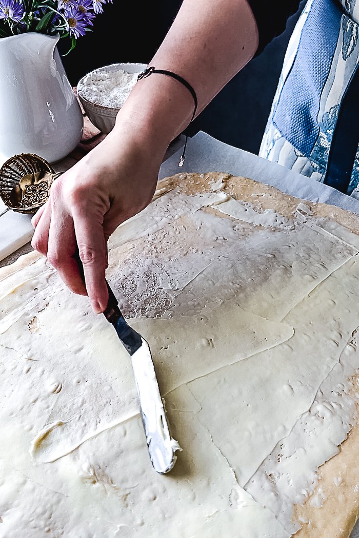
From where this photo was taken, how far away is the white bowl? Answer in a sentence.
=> The white bowl sits about 81.9cm away.
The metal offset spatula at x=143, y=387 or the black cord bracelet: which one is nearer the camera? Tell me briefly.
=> The metal offset spatula, I think.
